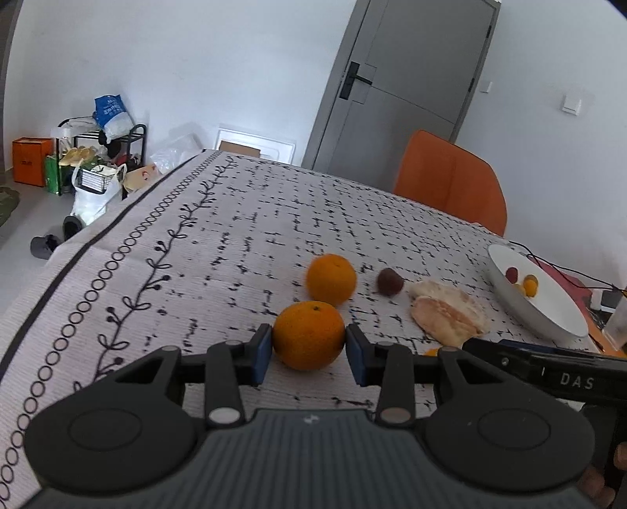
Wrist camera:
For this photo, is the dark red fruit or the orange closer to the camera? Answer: Pretty sure it's the orange.
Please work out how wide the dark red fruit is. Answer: About 25 mm across.
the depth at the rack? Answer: The camera is 1379 mm from the rack.
